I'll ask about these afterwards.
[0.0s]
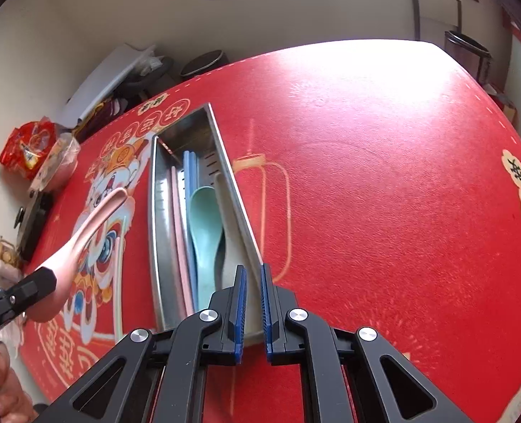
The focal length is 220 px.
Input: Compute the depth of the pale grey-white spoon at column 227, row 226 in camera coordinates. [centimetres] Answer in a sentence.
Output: The depth of the pale grey-white spoon at column 227, row 226 is 19.1 cm.
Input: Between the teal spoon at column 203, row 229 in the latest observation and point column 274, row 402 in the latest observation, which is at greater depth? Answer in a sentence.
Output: In terms of distance to the camera, between the teal spoon at column 203, row 229 in the latest observation and point column 274, row 402 in the latest observation the larger belongs to the teal spoon at column 203, row 229 in the latest observation.
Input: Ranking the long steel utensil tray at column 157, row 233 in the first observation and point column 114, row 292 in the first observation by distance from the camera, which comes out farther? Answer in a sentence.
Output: Measured from the camera, the farther of the long steel utensil tray at column 157, row 233 in the first observation and point column 114, row 292 in the first observation is point column 114, row 292 in the first observation.
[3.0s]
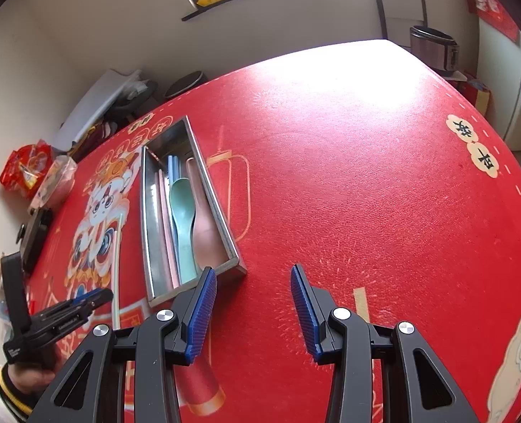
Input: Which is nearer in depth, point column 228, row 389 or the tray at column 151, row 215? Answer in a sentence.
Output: Weighing point column 228, row 389 against the tray at column 151, row 215 for camera distance, the nearer is point column 228, row 389.
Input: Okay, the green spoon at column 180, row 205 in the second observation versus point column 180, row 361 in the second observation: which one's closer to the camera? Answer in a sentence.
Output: Looking at the green spoon at column 180, row 205 in the second observation and point column 180, row 361 in the second observation, the camera sits closer to point column 180, row 361 in the second observation.
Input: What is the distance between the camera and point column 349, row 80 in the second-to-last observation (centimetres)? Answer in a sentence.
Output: Point column 349, row 80 in the second-to-last observation lies at roughly 26.7 cm from the camera.
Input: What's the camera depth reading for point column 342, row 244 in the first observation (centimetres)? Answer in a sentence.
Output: From the look of it, point column 342, row 244 in the first observation is 17.1 cm from the camera.
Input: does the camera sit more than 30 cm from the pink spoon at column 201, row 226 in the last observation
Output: no
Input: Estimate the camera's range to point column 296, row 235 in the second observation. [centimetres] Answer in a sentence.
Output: Point column 296, row 235 in the second observation is at a depth of 20.2 cm.
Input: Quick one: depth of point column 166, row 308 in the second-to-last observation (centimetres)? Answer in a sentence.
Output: The depth at point column 166, row 308 in the second-to-last observation is 15.4 cm.
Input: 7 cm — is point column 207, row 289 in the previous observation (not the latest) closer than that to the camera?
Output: no
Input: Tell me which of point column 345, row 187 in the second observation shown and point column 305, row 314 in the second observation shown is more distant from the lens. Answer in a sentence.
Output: Between point column 345, row 187 in the second observation shown and point column 305, row 314 in the second observation shown, the object deeper in the scene is point column 345, row 187 in the second observation shown.
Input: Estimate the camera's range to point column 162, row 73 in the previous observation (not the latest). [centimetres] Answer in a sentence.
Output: In camera coordinates, point column 162, row 73 in the previous observation (not the latest) has a depth of 82.8 cm.
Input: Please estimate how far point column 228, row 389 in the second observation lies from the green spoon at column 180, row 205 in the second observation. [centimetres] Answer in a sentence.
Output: The segment joining point column 228, row 389 in the second observation and the green spoon at column 180, row 205 in the second observation has a length of 20.9 cm.
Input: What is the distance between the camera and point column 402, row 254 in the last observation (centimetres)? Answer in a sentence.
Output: Point column 402, row 254 in the last observation lies at roughly 15.8 cm from the camera.
